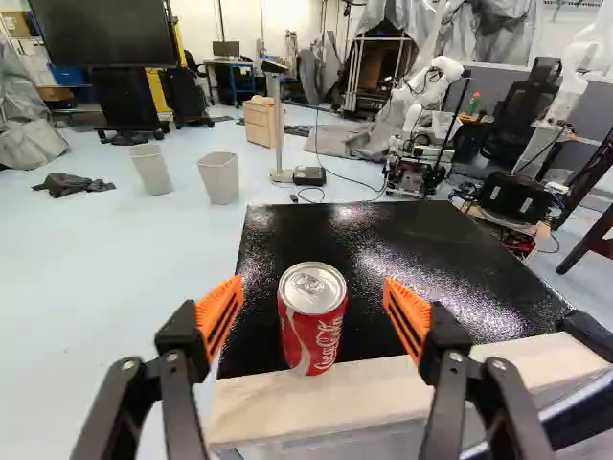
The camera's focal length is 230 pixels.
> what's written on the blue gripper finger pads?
The pads are orange, with no visible writing.
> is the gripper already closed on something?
No, the fingers are open and not touching anything.
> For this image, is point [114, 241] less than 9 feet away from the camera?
yep
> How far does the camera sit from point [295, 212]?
1.6 feet
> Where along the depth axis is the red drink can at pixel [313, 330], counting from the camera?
0.6 feet
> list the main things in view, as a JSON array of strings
["drink can", "gripper fingers", "black tabletop", "waste bins", "large screen", "robot arms", "wooden drawer unit", "office chair", "grey sheets", "cables"]
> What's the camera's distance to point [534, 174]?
4.8 feet
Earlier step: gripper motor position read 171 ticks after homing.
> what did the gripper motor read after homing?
It read 171 ticks after homing.
